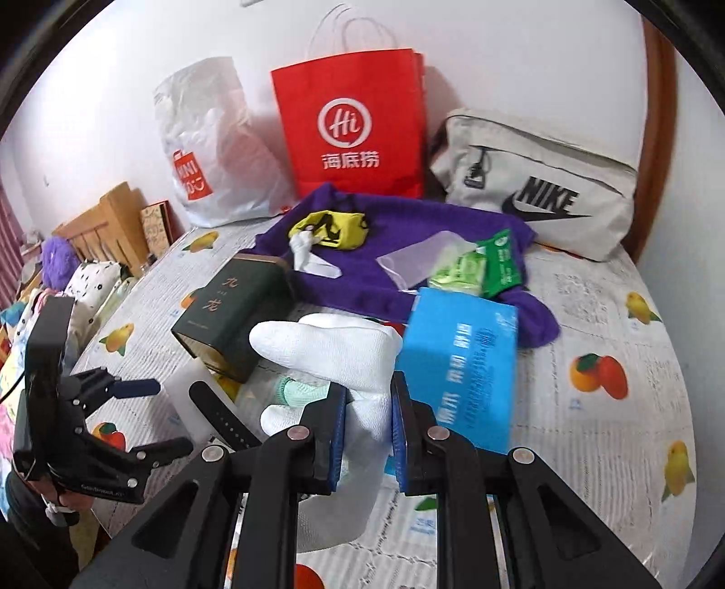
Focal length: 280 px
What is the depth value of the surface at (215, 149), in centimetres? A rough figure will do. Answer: ~34 centimetres
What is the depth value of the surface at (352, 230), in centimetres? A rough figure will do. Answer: ~37 centimetres
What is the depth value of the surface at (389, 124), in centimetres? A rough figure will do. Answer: ~35 centimetres
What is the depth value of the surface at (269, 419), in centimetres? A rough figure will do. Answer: ~12 centimetres
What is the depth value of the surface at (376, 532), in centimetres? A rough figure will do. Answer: ~15 centimetres
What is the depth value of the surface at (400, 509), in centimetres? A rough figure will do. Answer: ~16 centimetres
